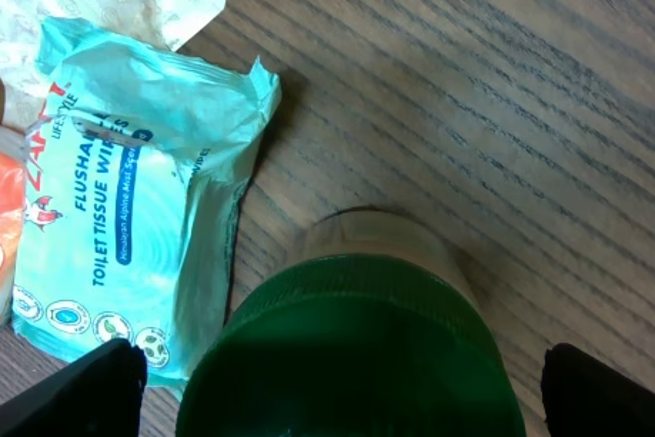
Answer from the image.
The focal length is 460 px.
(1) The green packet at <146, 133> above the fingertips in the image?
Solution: Yes.
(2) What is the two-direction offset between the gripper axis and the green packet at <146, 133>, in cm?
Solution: 5.8 centimetres left, 3.4 centimetres up.
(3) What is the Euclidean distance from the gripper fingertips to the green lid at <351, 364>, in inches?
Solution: 0.6 inches.
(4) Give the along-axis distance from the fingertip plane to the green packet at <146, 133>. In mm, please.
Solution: 52 millimetres.
